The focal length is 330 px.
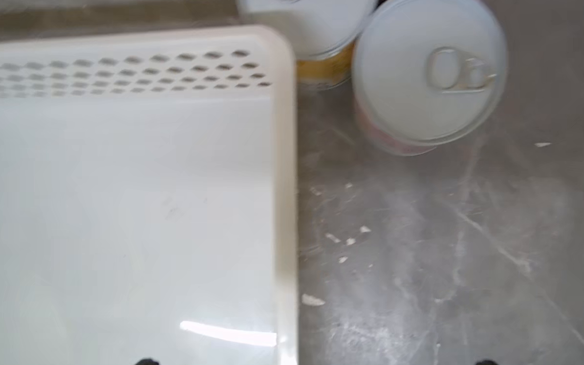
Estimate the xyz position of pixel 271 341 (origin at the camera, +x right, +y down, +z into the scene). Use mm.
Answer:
(-14, 110, 242)

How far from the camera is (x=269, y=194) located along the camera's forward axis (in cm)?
24.2

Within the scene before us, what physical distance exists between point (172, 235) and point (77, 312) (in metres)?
0.099

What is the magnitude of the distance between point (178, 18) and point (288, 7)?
0.375 feet

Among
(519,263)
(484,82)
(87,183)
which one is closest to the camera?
(484,82)

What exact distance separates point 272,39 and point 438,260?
0.172m

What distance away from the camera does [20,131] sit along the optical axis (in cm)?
27.3

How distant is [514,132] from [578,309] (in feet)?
0.391

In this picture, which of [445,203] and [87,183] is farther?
[87,183]

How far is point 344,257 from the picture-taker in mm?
235

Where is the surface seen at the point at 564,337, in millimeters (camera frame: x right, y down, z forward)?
(185, 98, 211)

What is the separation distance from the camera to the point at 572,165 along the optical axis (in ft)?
0.692

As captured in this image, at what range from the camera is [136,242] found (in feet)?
0.849

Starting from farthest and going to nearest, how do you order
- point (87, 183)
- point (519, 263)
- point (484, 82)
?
point (87, 183) > point (519, 263) > point (484, 82)

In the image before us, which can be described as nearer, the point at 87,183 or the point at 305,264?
the point at 305,264

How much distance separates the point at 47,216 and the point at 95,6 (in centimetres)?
15.7

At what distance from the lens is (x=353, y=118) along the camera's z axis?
0.234 metres

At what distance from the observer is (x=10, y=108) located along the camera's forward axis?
0.274 meters

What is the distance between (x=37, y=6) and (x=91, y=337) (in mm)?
247

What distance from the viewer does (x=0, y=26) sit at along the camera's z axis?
280mm

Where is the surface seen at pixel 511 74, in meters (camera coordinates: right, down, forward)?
(0.149, -0.068, 0.218)

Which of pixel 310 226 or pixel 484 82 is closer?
pixel 484 82

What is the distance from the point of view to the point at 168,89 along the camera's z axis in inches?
9.19
